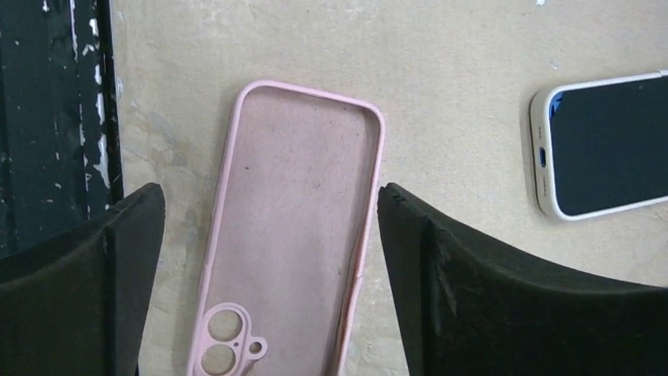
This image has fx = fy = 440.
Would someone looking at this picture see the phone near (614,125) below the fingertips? No.
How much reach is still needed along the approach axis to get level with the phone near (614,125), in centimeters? Around 8.0 cm to go.
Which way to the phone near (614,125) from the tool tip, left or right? Right.
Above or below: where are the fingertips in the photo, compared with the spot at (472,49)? In the photo, the fingertips are below the spot at (472,49).
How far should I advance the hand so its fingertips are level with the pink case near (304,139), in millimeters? 57 mm forward.
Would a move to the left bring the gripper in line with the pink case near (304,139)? no
